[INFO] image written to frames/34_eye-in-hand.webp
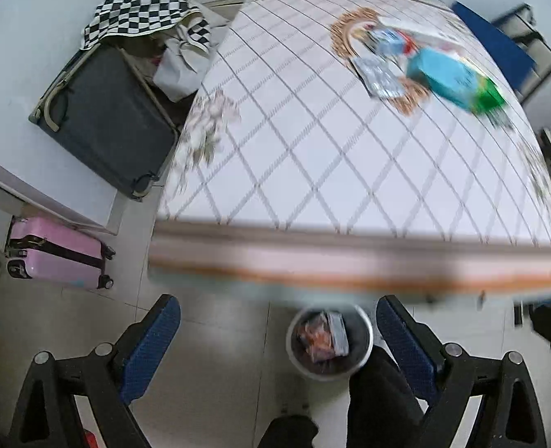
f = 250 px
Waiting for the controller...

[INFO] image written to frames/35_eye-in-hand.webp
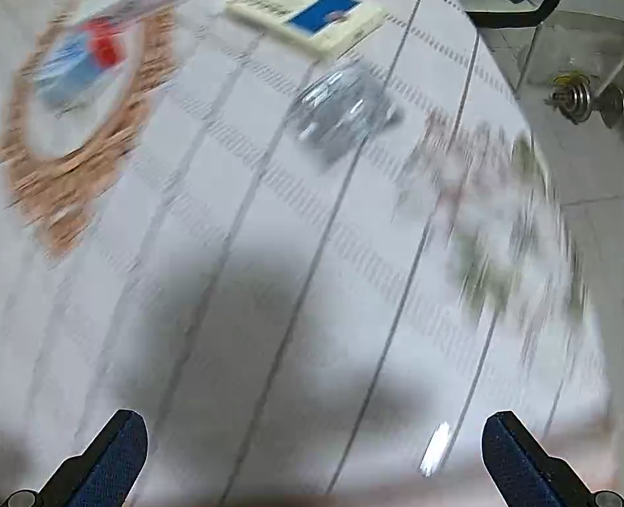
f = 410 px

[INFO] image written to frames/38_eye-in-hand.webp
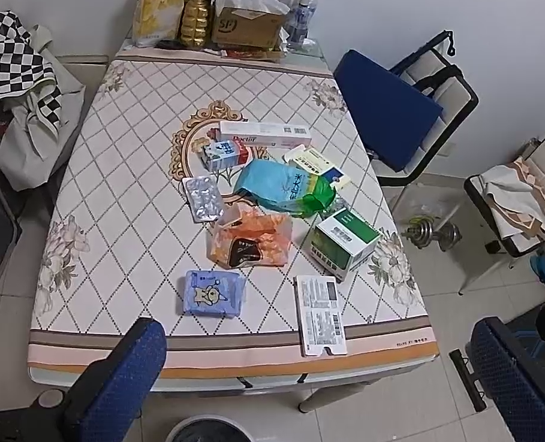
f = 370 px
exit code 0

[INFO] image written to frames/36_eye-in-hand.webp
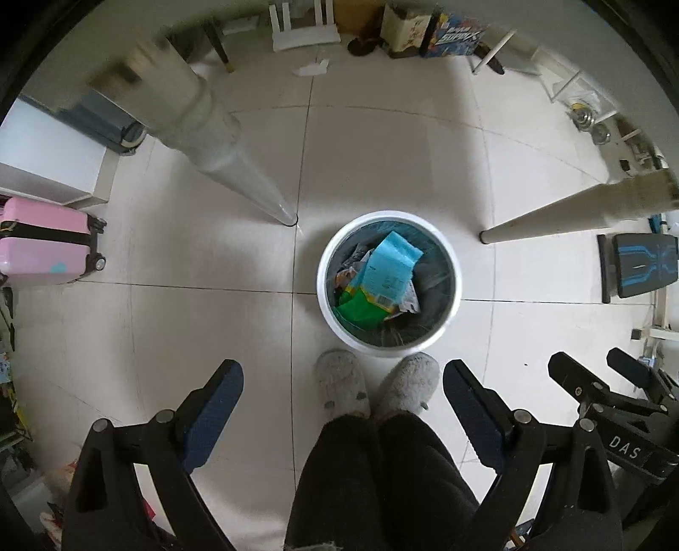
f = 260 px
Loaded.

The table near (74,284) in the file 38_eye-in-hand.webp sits 52.1 centimeters from the camera.
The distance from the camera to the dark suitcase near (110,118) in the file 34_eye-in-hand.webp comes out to 75.1 centimeters.
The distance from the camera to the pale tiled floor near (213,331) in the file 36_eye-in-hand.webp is 66.6 centimeters.
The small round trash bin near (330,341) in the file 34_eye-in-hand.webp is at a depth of 70.5 centimeters.
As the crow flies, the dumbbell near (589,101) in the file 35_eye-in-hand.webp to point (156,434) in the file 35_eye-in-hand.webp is 129.1 centimeters.
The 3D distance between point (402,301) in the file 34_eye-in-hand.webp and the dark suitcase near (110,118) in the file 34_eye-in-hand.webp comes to 104.0 centimeters.
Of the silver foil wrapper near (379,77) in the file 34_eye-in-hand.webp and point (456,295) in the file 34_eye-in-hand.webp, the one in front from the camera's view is point (456,295) in the file 34_eye-in-hand.webp.
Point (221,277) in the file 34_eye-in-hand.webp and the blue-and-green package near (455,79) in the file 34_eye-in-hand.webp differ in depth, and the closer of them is point (221,277) in the file 34_eye-in-hand.webp.
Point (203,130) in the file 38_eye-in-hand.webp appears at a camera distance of 79.7 centimeters.
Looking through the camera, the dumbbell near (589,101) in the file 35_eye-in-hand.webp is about 93.3 centimeters away.
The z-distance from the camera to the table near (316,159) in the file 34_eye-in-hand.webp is 28.3 centimeters.
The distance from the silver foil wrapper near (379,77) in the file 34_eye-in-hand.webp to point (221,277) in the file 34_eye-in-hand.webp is 36.5 centimeters.
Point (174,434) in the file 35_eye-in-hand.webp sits 22.2 centimeters from the camera.
